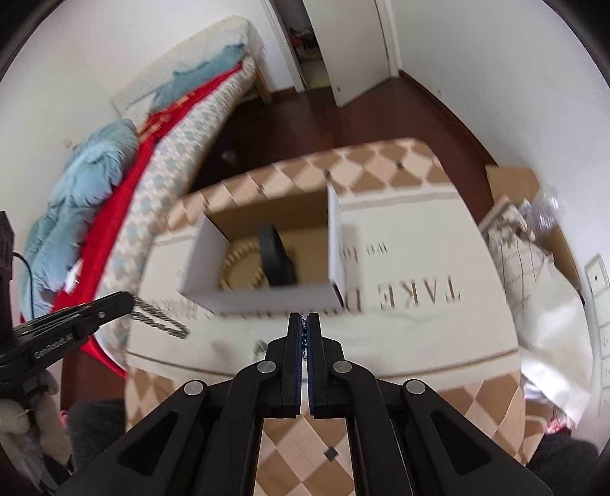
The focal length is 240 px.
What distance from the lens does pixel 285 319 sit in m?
0.27

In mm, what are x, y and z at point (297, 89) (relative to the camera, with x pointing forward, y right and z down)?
(1702, -55, -1509)

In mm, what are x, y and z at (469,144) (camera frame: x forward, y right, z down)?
(885, 861, -595)

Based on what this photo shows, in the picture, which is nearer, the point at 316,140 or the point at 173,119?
the point at 173,119

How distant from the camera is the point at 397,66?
1.40 m

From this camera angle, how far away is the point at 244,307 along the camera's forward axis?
10.61 inches

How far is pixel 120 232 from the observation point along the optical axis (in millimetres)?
467

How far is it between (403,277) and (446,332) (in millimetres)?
81

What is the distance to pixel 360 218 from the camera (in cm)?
30.8

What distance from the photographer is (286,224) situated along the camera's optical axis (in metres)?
0.32

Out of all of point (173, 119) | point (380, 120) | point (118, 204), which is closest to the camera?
point (118, 204)

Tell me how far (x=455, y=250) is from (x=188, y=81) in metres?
1.94

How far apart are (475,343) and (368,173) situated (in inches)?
11.24

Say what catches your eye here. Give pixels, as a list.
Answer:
- paper bag (534, 267)

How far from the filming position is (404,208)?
0.30m

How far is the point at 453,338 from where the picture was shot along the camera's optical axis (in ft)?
0.66

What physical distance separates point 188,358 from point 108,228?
456mm

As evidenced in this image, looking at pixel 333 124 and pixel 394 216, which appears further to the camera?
pixel 333 124
